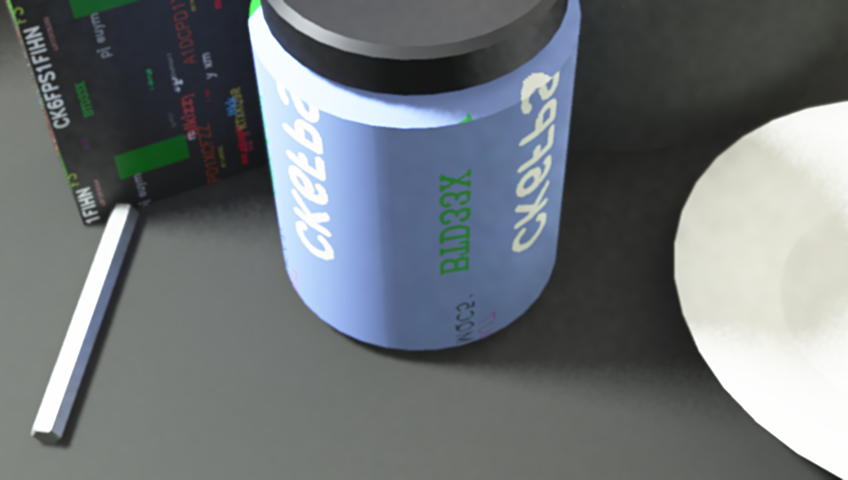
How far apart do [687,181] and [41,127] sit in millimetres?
212

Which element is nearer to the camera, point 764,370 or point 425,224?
point 425,224

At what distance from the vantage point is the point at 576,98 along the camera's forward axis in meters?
0.405

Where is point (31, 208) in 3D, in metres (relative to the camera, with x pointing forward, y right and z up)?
(0.409, -0.123, 0.010)

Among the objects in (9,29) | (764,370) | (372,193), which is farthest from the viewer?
(9,29)

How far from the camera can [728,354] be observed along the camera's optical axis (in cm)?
35.3

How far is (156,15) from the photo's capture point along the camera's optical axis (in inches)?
14.09

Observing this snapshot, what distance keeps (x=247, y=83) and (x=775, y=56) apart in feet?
0.535

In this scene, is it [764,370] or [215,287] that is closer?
[764,370]

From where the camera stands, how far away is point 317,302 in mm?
369

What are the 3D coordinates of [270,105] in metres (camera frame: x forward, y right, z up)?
(0.322, -0.038, 0.033)

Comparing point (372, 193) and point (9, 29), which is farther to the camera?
point (9, 29)

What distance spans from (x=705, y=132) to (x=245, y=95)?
0.485 feet

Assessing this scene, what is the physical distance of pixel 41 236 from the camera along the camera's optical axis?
402 mm

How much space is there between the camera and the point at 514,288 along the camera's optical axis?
0.360 metres

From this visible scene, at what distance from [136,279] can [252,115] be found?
6.1 cm

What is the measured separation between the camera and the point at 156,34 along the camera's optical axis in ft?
1.189

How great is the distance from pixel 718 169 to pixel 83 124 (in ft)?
0.618

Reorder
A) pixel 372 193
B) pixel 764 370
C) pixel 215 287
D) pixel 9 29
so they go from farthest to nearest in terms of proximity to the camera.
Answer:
1. pixel 9 29
2. pixel 215 287
3. pixel 764 370
4. pixel 372 193

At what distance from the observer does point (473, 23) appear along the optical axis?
290 mm

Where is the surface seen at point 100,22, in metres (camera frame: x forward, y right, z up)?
(0.352, -0.087, 0.059)

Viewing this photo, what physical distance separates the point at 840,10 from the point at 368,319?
0.602ft

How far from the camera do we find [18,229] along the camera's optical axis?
0.404 meters
